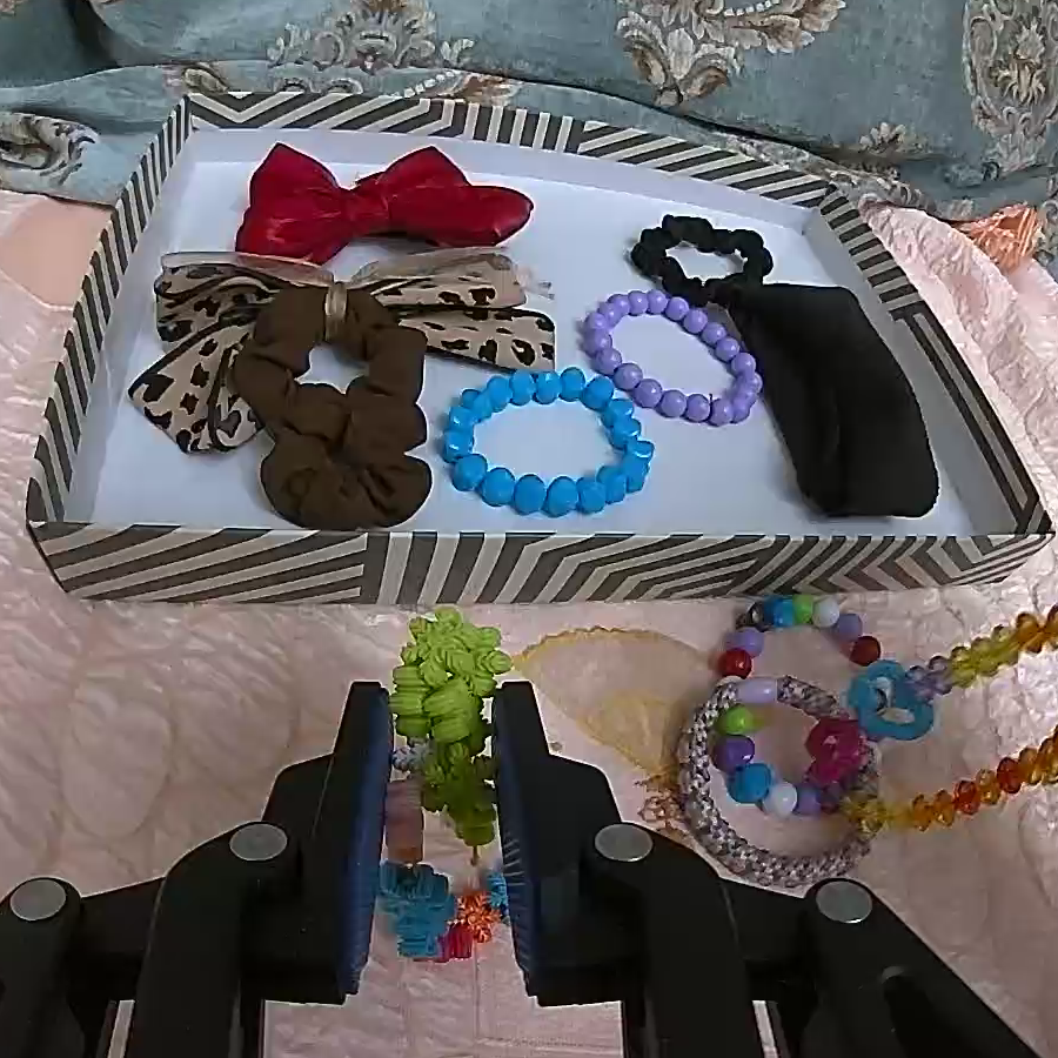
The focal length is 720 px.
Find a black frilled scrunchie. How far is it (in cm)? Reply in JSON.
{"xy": [692, 260], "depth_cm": 30.1}
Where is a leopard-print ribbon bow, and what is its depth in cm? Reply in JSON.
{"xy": [199, 389], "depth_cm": 20.3}
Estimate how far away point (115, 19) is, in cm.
28.5
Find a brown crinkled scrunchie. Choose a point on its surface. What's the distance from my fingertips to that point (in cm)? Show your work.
Where the fingertips would meet: pixel (443, 707), depth ≈ 13.1 cm
Brown crinkled scrunchie: pixel (328, 424), depth ≈ 18.9 cm
Forward = object depth − fingertip depth = 18.9 − 13.1 = 5.8 cm
Right of the fingertips ≈ -3.1 cm
Down from the fingertips ≈ -6.0 cm
Distance = √(forward² + right² + down²) = √(5.8² + (-3.1)² + (-6.0)²) = 8.9 cm
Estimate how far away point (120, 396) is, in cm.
20.7
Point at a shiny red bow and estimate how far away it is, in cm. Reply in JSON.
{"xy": [387, 201], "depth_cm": 25.3}
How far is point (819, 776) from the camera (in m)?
0.166
